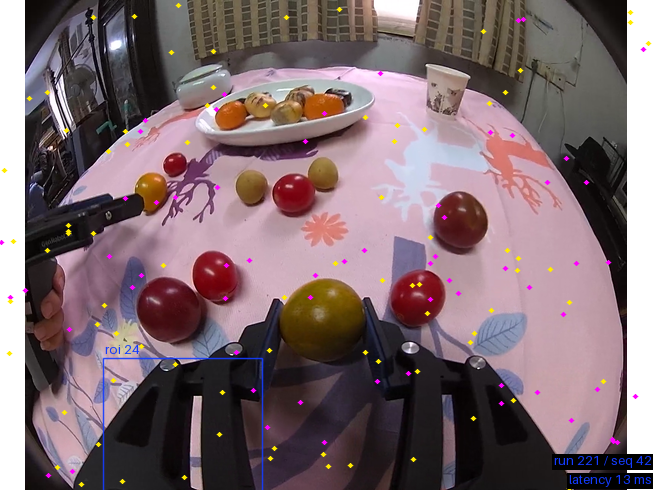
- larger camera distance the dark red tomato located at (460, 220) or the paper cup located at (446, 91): paper cup
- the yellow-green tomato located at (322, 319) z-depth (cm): 9.4
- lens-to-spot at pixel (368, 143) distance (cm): 24.0
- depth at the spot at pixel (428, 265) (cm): 14.4
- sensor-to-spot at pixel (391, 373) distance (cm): 6.9
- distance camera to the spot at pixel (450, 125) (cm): 27.1
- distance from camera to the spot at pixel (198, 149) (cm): 26.1
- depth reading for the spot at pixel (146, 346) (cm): 11.2
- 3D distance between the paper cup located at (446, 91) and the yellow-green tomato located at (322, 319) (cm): 35.4
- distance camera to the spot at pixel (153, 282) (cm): 10.5
